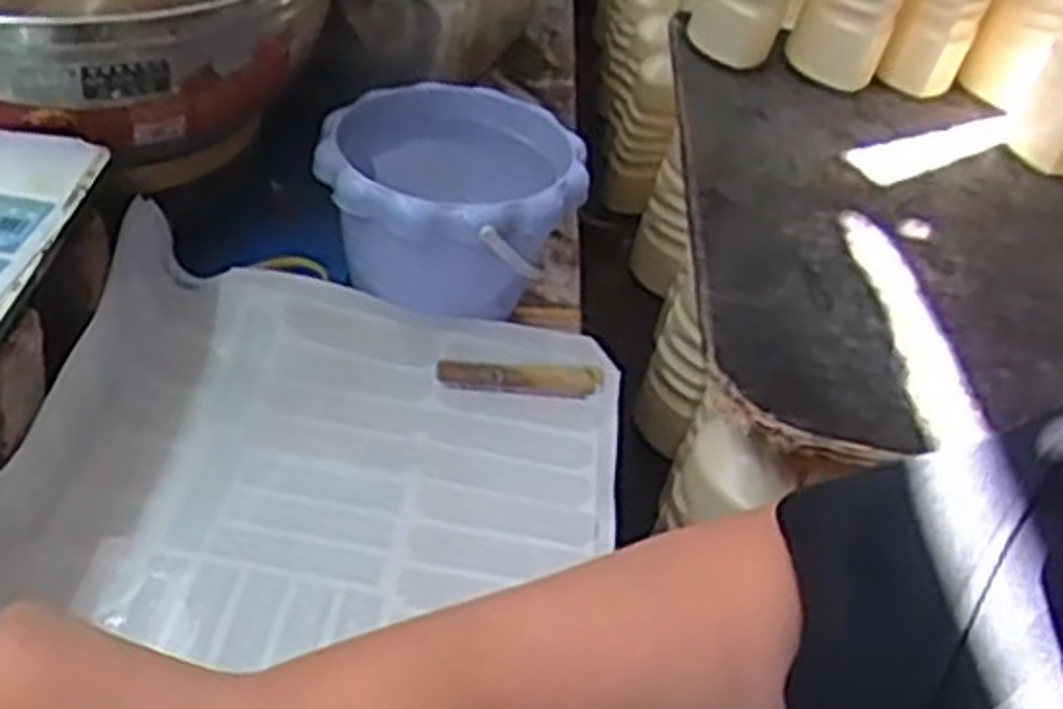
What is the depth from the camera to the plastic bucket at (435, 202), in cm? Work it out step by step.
Edges: (312, 173), (588, 173)
Real size across the line of sight ~ 16.9 cm
Apparent size = 588 - 312 = 276 px
Focal length ~ 1100 px
Distance = focal length * real size / apparent size = 1100 * 16.9 / 276 = 67.4 cm
